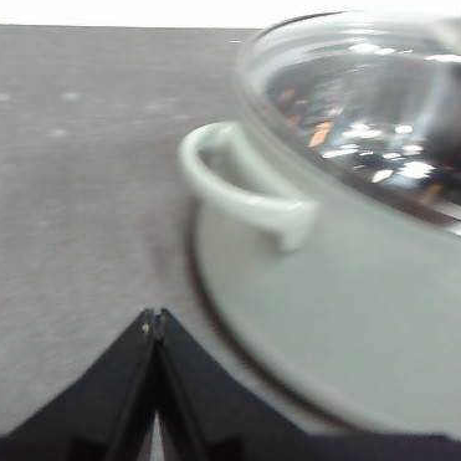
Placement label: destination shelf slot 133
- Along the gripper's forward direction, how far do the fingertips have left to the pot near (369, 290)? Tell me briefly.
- About 8.5 cm along the axis.
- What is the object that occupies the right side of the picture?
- It is a pale green pot with a clear glass lid.
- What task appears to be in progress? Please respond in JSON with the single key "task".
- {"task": "approaching or handling cookware with the gripper"}
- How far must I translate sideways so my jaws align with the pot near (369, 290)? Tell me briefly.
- 8.5 cm right, roughly.
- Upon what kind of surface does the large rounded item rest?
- On a flat, grey-brown surface.
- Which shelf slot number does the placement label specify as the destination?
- Slot 133.
